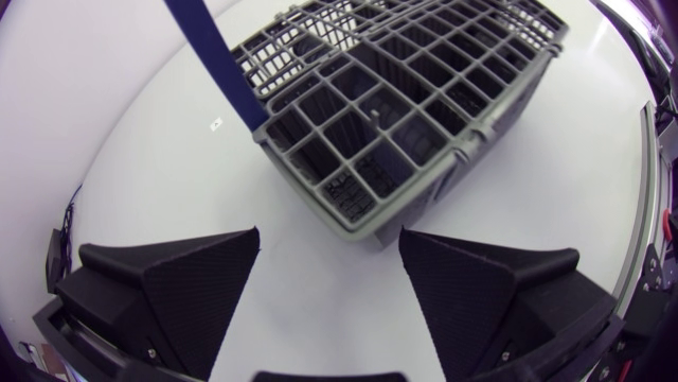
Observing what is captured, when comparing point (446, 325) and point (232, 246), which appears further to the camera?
point (232, 246)

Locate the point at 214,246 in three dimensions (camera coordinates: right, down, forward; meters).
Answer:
(-0.039, 0.025, 0.073)

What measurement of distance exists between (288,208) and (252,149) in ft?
0.279

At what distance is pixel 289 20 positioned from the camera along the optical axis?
0.144 meters

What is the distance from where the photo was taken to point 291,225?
21.0cm

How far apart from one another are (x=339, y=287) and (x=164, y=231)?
0.231 m

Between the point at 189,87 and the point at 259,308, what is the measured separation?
0.374 metres

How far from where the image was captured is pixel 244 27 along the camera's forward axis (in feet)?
1.281

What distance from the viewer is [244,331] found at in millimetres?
181

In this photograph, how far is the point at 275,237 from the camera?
0.689 feet

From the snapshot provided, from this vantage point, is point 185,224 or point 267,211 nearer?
point 267,211

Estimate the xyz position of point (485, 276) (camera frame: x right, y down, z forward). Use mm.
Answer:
(40, 26, 48)

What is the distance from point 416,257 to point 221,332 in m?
0.085

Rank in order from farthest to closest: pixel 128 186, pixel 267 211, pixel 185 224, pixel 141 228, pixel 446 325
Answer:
pixel 128 186, pixel 141 228, pixel 185 224, pixel 267 211, pixel 446 325

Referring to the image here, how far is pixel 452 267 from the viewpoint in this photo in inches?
2.55

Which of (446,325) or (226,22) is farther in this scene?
(226,22)

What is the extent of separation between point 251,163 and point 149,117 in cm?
31.4

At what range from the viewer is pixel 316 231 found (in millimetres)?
202

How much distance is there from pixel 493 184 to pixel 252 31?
17.21 inches

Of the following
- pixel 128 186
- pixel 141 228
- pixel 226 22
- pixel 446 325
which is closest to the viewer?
pixel 446 325

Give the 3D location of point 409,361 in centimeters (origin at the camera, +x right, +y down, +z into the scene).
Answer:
(6.4, 14.9, 13.9)

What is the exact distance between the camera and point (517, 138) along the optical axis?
181 mm

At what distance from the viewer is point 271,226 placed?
215 millimetres
